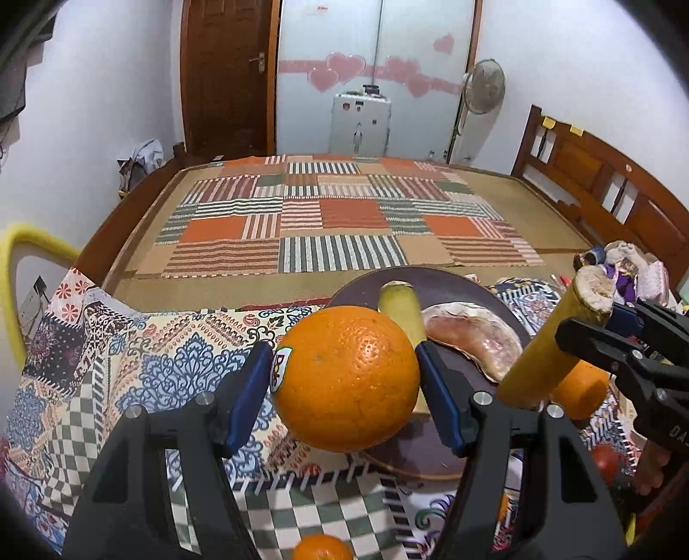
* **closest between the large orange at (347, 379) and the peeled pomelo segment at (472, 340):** large orange
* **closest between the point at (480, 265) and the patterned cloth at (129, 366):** patterned cloth at (129, 366)
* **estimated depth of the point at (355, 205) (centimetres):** 78.0
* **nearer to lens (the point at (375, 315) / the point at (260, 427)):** point at (375, 315)
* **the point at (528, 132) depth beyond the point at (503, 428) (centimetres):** 108.7
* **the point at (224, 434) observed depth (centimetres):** 6.3
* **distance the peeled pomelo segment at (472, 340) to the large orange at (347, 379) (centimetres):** 15.2
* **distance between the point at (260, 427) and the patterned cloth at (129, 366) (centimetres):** 13.5
